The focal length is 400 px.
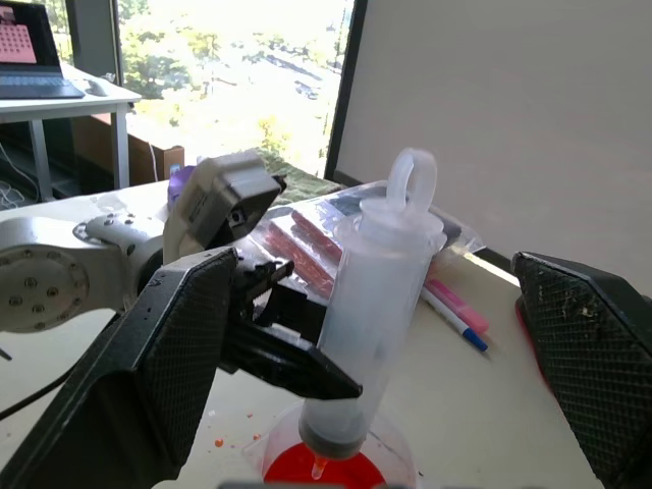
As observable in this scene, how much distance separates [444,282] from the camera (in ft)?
1.901

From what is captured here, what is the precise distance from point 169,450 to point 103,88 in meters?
1.367

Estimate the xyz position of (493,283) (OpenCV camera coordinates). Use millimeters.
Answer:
(257, 57, 599)

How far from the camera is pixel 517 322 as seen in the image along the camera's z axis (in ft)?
1.741

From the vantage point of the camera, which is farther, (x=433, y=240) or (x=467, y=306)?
(x=467, y=306)

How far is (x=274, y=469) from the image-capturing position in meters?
0.212

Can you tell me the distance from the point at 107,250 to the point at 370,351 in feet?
0.543

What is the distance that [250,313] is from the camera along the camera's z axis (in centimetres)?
19.8

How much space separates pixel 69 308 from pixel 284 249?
328mm

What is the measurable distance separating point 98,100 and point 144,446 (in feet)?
4.127

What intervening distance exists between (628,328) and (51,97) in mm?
1290

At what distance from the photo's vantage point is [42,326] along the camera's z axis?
0.228 m

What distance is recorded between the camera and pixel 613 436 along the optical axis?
66 millimetres

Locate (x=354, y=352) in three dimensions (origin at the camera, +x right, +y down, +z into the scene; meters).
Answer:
(0.015, 0.050, 0.189)

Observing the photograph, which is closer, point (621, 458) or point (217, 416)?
point (621, 458)

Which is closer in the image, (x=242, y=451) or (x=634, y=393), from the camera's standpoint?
(x=634, y=393)

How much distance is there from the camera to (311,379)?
17.7cm

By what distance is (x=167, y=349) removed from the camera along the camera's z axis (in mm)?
66

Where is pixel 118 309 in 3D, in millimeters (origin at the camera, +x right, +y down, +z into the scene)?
(-132, 42, 260)

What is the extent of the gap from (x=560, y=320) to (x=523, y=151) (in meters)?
0.756

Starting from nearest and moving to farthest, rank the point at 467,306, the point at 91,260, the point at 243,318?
the point at 243,318 → the point at 91,260 → the point at 467,306

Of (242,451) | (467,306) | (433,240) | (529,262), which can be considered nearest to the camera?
(529,262)

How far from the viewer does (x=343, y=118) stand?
100.1cm
